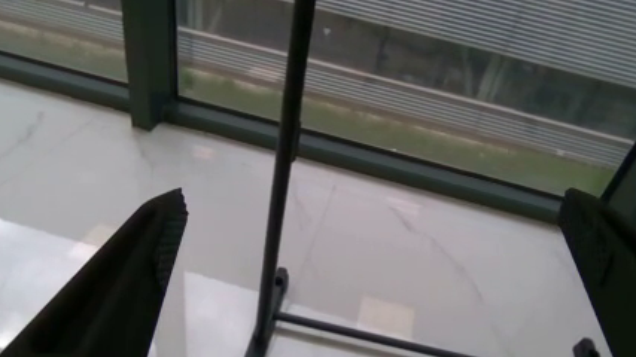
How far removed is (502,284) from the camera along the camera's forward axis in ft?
3.904

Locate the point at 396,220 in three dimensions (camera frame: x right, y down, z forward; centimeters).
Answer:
(21.7, 12.1, 133.3)

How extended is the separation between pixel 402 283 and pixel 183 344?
52.1cm

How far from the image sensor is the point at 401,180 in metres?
1.464

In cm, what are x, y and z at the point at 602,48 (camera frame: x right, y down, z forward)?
(72.8, -33.3, 124.0)

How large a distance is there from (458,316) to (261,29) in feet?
3.110

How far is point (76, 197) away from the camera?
47.90 inches

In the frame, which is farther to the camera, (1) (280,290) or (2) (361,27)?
(2) (361,27)

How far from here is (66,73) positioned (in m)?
1.575

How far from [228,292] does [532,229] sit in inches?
35.07

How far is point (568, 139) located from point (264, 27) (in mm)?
927

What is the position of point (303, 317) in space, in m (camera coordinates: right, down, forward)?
(-0.033, 0.295, 0.998)

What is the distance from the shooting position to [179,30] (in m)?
1.477

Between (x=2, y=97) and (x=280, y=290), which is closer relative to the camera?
(x=280, y=290)

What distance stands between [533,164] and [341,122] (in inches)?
23.27

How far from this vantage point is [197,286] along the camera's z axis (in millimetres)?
1053

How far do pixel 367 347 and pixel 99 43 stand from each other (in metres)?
1.223

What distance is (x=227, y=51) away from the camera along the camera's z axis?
58.09 inches

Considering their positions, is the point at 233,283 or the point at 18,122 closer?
the point at 233,283

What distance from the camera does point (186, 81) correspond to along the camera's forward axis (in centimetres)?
155.5

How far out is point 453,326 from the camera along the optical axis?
106.5cm
